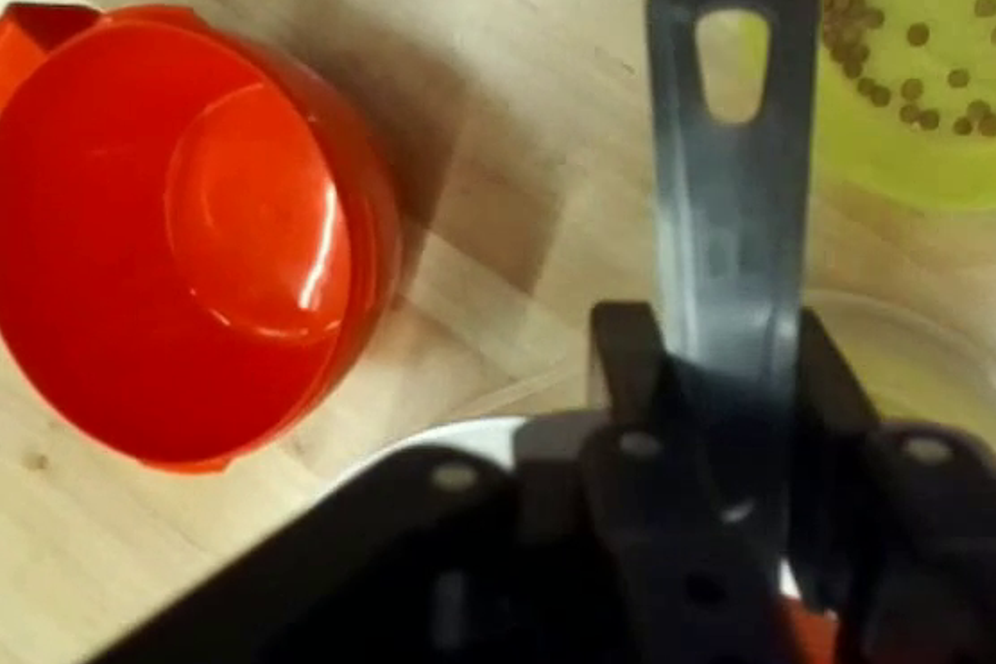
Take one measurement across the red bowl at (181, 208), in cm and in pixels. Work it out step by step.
Actual size ≈ 14.1 cm
Edge pixels: (182, 9), (182, 471)
Size in pixels = 471 − 9 = 462 px
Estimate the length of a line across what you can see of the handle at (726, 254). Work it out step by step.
Actual size ≈ 1.6 cm
Edge pixels: (658, 254), (803, 254)
Size in pixels = 803 − 658 = 145 px
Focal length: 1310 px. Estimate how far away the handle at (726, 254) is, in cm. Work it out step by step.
Depth = focal length × actual size ÷ size in pixels = 1310 × 1.6 ÷ 145 = 14.5 cm
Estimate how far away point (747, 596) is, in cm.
9.8
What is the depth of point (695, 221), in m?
0.148
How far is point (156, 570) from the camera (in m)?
0.514
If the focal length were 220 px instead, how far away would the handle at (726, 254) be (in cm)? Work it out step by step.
Depth = focal length × actual size ÷ size in pixels = 220 × 1.6 ÷ 145 = 2.4 cm
